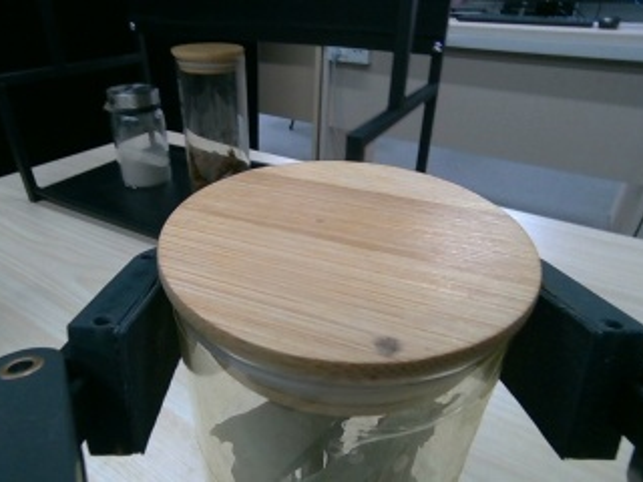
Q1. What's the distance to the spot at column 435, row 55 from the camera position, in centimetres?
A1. ~41.2 centimetres

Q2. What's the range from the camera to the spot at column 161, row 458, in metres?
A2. ~0.225 metres

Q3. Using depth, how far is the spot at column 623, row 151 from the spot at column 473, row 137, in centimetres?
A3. ~44.8 centimetres

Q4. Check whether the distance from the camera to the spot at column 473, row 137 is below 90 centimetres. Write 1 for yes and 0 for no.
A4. 0

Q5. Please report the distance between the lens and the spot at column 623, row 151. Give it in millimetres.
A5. ~1412 millimetres

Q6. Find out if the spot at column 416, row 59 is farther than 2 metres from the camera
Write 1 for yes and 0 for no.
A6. 0

